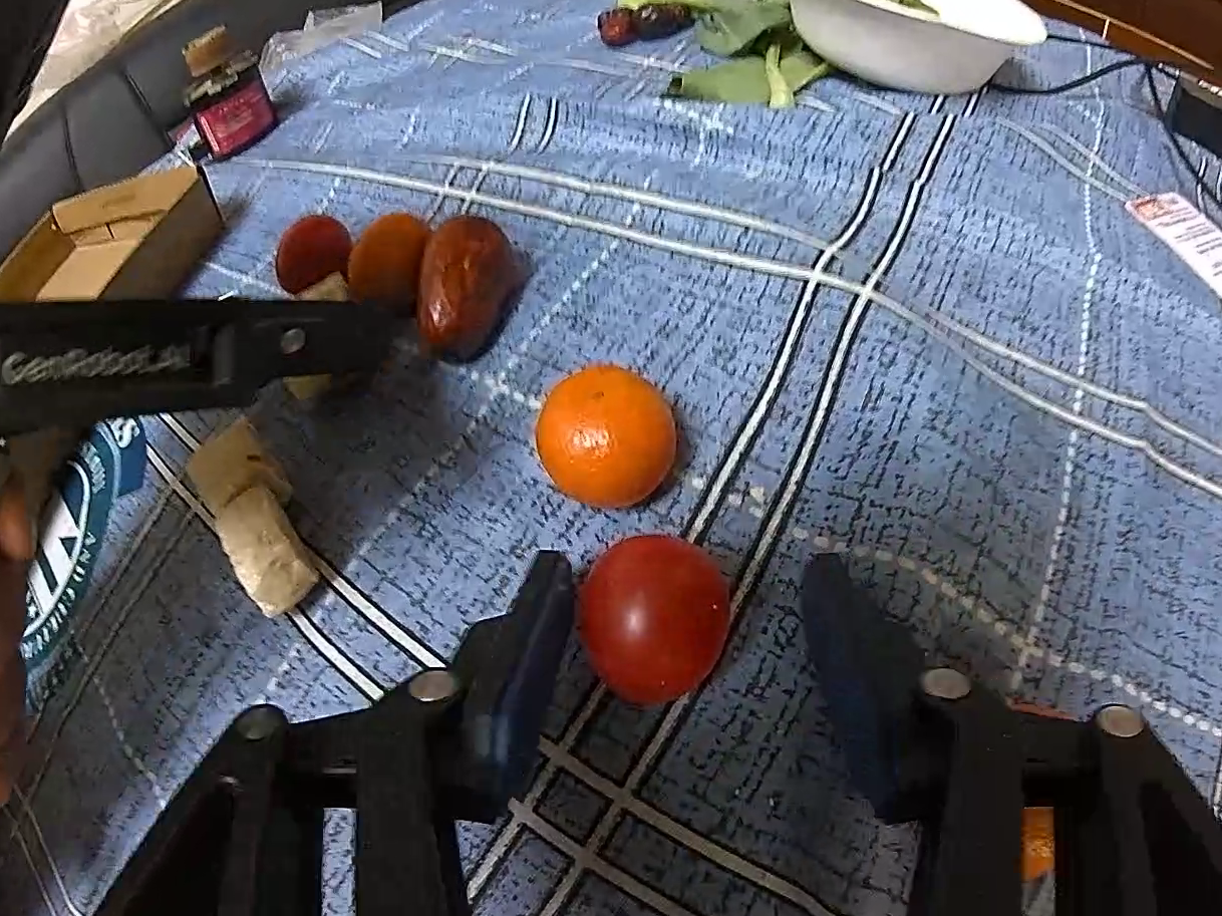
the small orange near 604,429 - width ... 3.1 centimetres
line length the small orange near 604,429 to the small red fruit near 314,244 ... 14.4 centimetres
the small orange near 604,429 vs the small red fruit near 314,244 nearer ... the small orange
